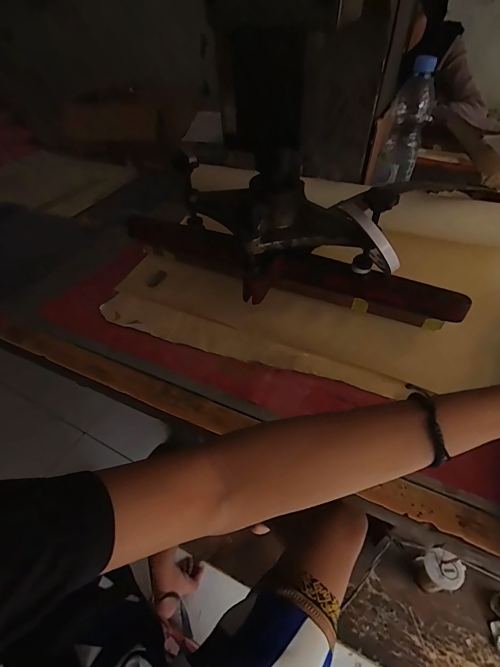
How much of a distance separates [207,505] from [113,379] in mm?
239

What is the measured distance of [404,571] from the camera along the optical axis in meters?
1.018

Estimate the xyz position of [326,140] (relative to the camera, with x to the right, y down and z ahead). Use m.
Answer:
(0.126, -0.318, 0.591)

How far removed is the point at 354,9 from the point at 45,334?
0.499 m

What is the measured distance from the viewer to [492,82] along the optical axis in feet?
4.037

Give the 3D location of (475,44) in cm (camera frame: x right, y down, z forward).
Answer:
(74.0, -94.8, 117.6)

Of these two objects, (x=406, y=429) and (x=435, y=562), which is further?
(x=435, y=562)

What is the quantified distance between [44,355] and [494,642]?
123.7cm

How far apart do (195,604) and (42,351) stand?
85.9 cm

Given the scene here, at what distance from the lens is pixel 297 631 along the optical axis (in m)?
0.402

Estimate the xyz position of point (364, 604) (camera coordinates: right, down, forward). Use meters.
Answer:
(0.307, 0.728, 0.962)

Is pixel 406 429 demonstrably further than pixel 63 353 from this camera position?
No

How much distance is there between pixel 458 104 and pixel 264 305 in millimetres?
973

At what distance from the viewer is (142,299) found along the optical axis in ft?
1.725

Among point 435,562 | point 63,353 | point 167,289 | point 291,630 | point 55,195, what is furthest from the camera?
point 435,562

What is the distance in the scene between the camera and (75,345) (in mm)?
476

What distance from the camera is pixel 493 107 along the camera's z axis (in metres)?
1.278

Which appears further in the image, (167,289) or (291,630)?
(167,289)

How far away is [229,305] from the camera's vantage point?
19.42 inches

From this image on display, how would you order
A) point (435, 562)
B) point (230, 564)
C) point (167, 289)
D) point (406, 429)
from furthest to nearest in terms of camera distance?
point (230, 564) > point (435, 562) > point (167, 289) > point (406, 429)

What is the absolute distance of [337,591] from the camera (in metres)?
0.440

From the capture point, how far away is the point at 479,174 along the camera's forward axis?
2.171 feet

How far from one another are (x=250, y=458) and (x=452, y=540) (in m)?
0.208
